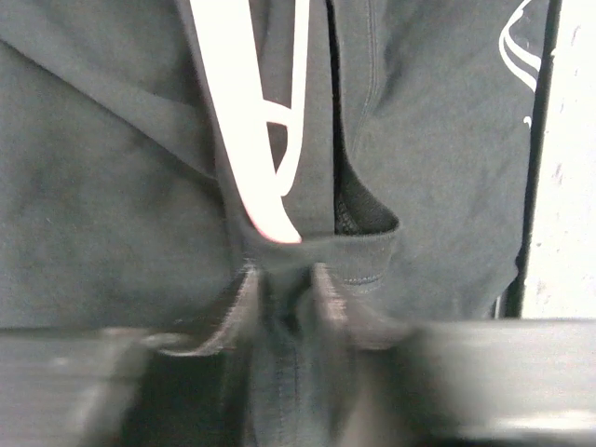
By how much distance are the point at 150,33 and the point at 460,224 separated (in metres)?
0.168

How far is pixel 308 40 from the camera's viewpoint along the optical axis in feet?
0.468

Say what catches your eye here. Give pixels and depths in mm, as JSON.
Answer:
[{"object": "t-shirt", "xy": [93, 186], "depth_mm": 145}]

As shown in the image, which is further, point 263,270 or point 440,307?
point 440,307

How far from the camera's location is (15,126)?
12.8 cm

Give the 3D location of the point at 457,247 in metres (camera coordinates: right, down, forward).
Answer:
(0.084, 0.011, 0.192)

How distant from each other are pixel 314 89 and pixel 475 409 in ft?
0.444

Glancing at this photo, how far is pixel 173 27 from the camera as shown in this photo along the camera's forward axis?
14.0cm

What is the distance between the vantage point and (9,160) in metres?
0.128

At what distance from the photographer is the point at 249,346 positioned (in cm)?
8.7

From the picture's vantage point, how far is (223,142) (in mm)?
109

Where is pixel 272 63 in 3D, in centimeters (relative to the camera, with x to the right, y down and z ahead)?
(-1.0, -6.2, 14.0)

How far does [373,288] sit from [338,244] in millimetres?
35

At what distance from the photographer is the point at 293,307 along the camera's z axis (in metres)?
0.143

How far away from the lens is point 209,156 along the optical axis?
149mm

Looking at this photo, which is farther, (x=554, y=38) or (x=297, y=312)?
(x=554, y=38)

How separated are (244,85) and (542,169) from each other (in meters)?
0.189

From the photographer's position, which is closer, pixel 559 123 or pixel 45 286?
pixel 45 286
